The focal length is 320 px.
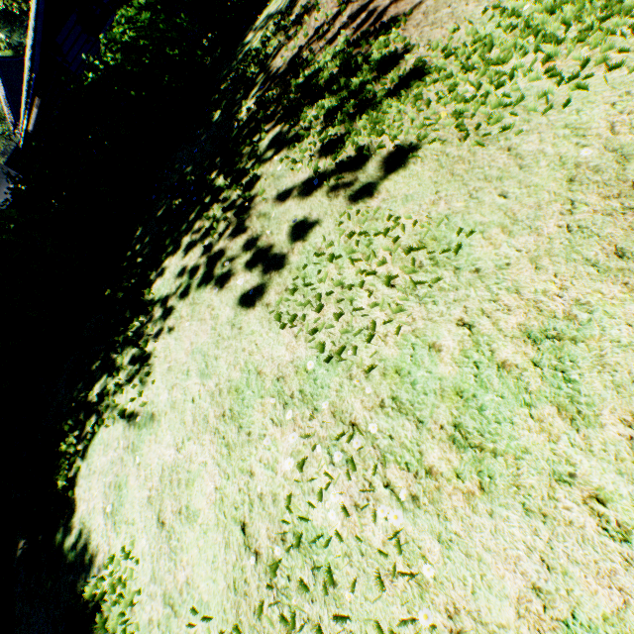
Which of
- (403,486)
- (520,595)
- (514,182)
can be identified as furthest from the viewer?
(514,182)

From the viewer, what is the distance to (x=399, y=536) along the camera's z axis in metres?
2.02

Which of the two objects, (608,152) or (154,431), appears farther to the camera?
(154,431)

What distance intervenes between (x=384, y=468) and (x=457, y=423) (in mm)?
581

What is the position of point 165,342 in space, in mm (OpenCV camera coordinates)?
(-2258, 378, 4738)

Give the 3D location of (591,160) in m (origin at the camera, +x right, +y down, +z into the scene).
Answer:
(1.95, -1.11, 2.25)

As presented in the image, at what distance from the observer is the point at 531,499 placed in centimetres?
165

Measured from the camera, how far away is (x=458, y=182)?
2.86 metres

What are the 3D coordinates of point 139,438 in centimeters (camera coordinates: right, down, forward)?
(-233, 159, 415)

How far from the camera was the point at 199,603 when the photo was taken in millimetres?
2590

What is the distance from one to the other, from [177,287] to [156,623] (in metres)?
4.10

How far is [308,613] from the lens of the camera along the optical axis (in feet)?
6.91

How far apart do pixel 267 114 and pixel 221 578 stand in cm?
643

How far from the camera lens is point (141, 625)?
9.45ft

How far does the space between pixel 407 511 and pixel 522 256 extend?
75.2 inches

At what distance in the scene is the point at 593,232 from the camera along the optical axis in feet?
6.77

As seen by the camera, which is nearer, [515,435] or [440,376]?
[515,435]

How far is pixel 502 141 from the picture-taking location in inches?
108

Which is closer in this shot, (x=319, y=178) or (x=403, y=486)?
(x=403, y=486)

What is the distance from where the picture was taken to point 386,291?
281 cm

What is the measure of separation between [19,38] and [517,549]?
128m

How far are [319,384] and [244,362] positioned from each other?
1.07 m

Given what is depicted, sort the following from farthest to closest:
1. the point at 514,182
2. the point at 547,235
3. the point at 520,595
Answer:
the point at 514,182 > the point at 547,235 > the point at 520,595
